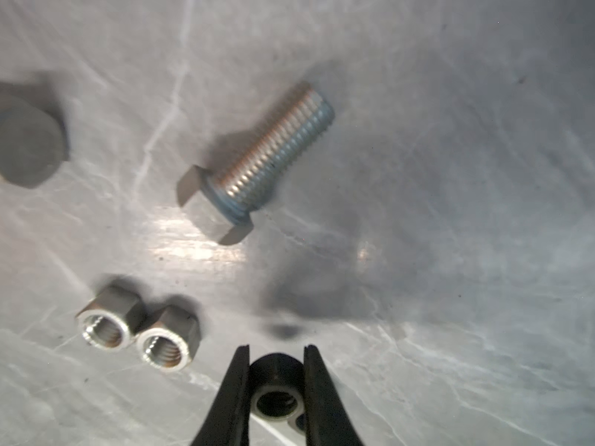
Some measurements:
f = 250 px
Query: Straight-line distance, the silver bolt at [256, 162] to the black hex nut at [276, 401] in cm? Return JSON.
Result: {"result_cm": 8.1}
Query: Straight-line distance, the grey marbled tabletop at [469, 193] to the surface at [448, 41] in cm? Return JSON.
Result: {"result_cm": 4.6}
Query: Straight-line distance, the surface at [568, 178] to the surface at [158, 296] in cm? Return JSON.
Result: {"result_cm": 15.8}
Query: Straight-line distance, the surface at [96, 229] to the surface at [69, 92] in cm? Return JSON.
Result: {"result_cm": 4.8}
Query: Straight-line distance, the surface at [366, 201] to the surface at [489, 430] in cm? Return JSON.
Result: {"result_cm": 13.3}
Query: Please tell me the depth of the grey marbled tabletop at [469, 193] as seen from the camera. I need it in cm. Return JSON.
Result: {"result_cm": 9.1}
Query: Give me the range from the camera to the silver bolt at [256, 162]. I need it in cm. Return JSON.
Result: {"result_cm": 7.2}
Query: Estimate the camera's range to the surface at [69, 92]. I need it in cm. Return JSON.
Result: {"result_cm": 7.8}
